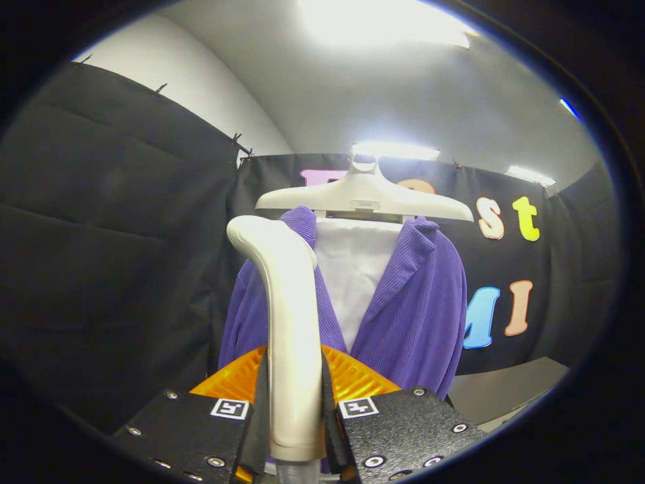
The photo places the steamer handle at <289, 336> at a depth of 10.9 centimeters.
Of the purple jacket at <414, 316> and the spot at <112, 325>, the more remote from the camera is the spot at <112, 325>.
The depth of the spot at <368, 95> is 191.1 centimeters.
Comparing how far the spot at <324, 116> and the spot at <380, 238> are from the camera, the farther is the spot at <324, 116>.
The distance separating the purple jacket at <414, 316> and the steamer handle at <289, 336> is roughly 21.0 centimeters.
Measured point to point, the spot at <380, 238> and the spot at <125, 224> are 72.9 centimeters apart.
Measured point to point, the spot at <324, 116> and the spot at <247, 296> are 285.5 centimeters apart.
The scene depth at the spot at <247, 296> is 30.0 centimeters.
